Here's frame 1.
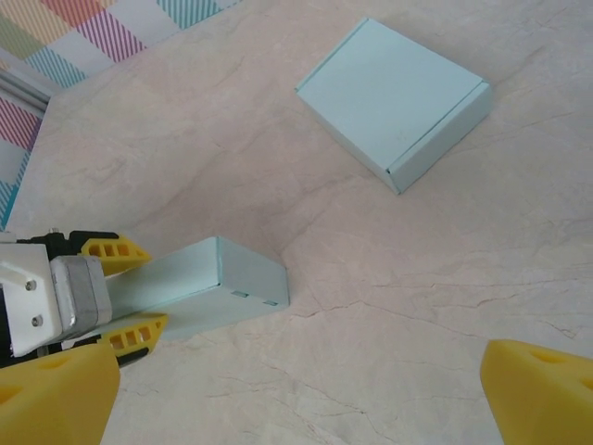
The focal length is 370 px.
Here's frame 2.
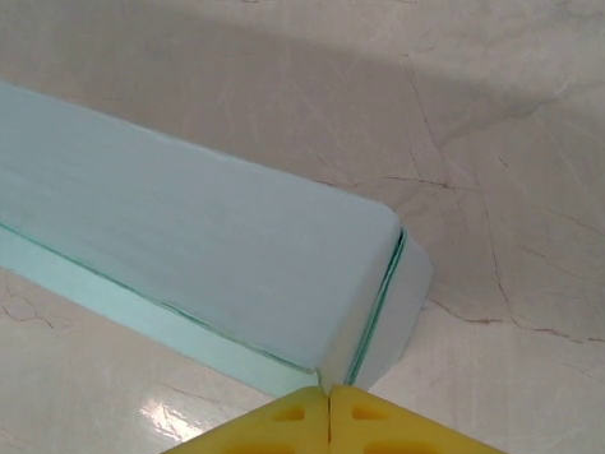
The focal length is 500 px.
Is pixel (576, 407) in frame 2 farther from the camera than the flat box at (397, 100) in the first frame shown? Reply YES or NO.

NO

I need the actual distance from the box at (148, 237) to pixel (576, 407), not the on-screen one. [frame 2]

15.9 centimeters

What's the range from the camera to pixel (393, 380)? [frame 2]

19.2 centimeters

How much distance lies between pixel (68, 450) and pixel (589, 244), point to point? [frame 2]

23.9 centimeters

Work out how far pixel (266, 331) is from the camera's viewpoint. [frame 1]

34.6 centimeters

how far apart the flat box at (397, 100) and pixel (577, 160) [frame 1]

14.2 centimeters

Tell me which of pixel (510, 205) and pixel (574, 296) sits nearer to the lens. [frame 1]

pixel (574, 296)

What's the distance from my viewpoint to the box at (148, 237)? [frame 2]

9.7 centimeters

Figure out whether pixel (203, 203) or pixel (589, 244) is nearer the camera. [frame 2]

pixel (203, 203)

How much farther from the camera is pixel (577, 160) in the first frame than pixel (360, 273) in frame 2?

17.7 centimeters

